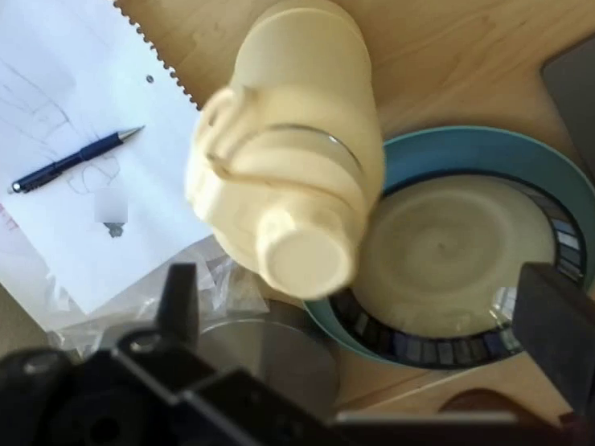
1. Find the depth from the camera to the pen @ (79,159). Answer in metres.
0.487
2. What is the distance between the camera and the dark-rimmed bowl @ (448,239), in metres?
0.530
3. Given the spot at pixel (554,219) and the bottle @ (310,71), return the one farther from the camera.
spot at pixel (554,219)
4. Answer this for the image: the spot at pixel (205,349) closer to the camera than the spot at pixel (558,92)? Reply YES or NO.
NO
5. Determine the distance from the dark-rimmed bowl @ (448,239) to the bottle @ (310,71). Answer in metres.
0.275
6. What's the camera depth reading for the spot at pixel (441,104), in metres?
0.476
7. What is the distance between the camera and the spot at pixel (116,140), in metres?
0.478
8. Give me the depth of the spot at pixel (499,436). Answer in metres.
0.096
